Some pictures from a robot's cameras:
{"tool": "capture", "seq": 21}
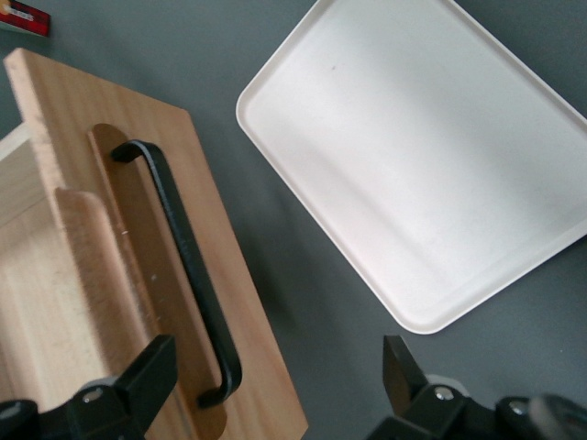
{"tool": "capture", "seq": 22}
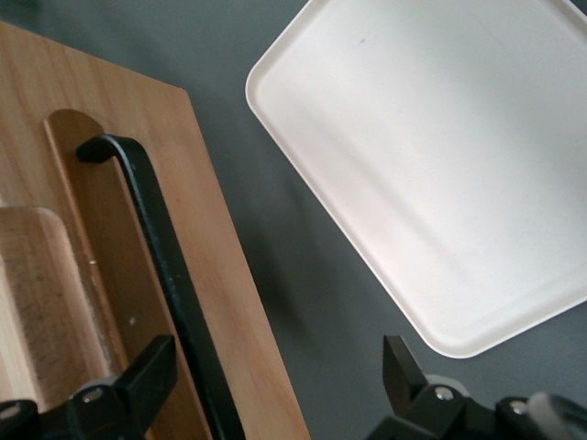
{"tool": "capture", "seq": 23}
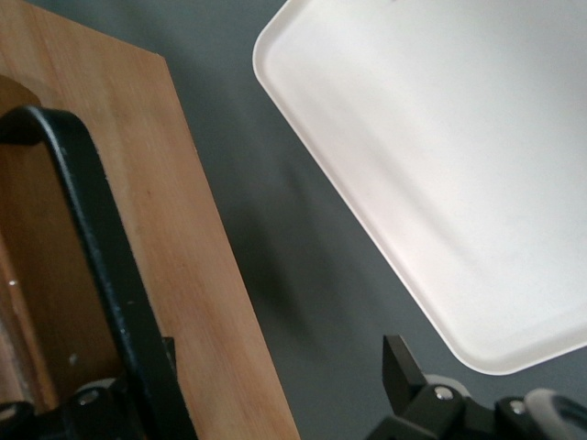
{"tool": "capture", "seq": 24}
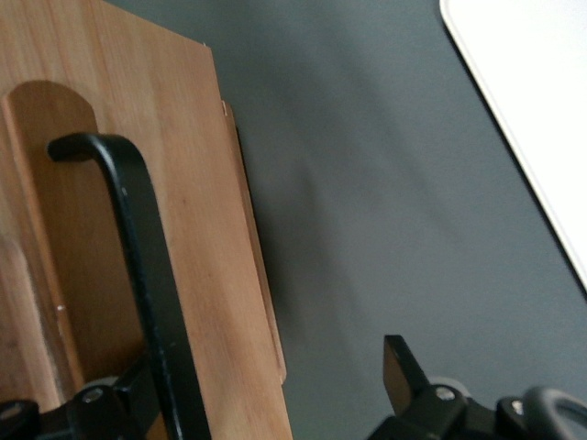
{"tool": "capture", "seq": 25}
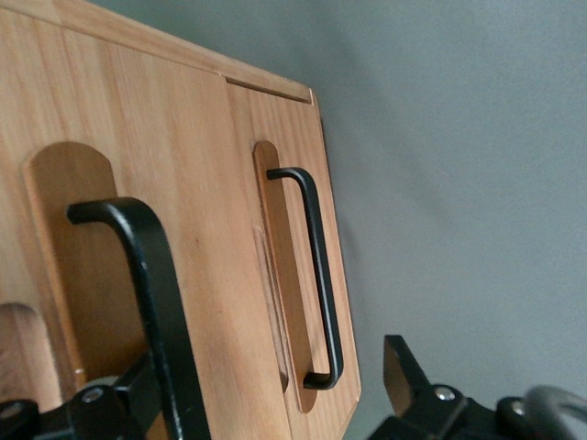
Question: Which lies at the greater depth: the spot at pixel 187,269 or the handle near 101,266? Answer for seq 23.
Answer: spot at pixel 187,269

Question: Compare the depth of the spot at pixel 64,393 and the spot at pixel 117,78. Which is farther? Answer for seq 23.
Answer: spot at pixel 117,78

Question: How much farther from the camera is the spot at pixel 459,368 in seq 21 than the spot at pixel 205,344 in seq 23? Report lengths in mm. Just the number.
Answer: 226

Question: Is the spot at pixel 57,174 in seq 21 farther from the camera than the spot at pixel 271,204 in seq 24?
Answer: Nope.

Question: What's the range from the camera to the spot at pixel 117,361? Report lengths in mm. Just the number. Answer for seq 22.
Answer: 143

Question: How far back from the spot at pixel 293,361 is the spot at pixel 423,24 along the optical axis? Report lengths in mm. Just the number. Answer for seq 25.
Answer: 62

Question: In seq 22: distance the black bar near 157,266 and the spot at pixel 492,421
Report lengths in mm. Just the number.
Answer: 123

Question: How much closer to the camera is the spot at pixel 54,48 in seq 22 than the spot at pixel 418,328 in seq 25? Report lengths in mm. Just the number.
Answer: 189

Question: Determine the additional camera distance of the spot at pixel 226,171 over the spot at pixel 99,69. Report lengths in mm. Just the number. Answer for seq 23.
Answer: 232

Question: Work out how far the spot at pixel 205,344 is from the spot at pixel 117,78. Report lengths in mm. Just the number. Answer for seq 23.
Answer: 134

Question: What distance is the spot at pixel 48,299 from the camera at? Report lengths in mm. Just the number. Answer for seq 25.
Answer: 113

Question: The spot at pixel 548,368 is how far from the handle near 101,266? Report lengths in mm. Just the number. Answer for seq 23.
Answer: 341

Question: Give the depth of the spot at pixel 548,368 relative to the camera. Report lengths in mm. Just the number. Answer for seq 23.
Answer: 287

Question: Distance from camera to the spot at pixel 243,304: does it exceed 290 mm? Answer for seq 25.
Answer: Nope.

